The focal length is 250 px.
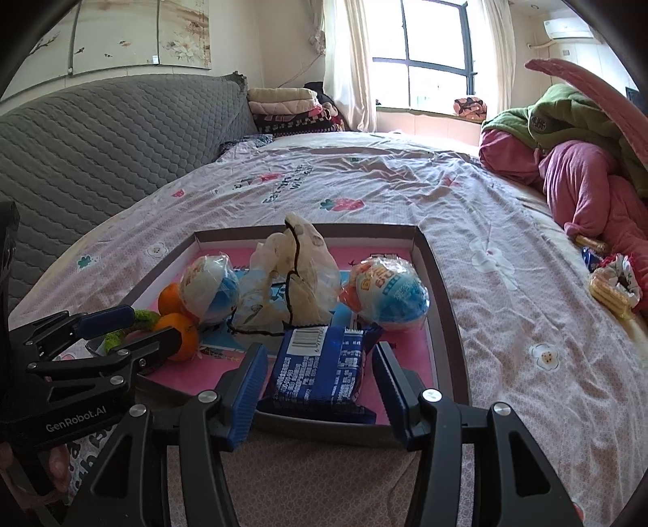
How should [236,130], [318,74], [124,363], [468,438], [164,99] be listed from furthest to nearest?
[318,74] > [236,130] > [164,99] > [124,363] > [468,438]

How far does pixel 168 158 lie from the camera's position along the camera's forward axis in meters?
0.81

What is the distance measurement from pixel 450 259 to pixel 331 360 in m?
0.21

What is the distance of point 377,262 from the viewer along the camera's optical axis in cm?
17.7

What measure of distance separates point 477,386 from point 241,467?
0.530ft

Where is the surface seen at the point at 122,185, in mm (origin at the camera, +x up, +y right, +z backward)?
(345, -696, -609)

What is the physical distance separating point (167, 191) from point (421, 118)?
2.65 metres

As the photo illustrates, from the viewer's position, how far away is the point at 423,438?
0.06 m

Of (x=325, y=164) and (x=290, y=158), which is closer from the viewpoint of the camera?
(x=325, y=164)

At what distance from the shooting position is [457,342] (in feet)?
0.44

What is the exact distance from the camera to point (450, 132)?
213.2cm

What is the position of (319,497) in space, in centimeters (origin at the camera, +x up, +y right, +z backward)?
(-11.6, -0.1, -9.8)

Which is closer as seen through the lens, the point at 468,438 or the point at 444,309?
the point at 468,438

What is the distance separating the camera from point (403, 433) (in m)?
0.07

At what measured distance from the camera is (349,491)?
0.326 ft

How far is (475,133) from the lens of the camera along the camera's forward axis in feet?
6.71

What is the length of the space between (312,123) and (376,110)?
1.03 meters

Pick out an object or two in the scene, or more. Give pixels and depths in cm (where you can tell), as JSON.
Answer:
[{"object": "crumpled clear plastic bag", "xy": [296, 276]}, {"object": "blue snack packet", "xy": [320, 369], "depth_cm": 13.0}]
